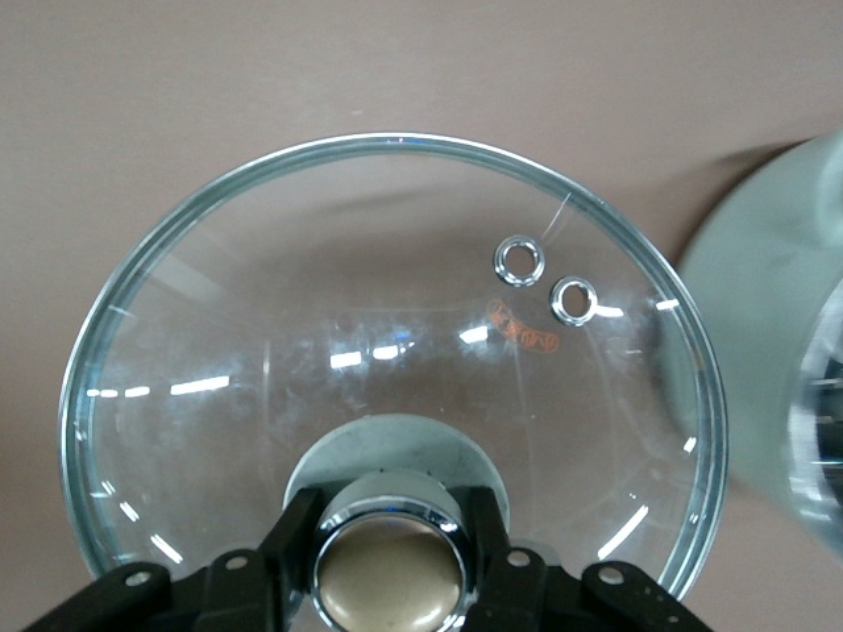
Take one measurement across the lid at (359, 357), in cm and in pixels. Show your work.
True size ≈ 22.9 cm
Endpoints: (76, 347), (715, 371)
Apparent size = √((715 - 76)² + (371 - 347)²) = 639 px
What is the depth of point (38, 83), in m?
0.292
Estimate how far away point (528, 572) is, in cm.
11.0
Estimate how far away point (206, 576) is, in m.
0.113
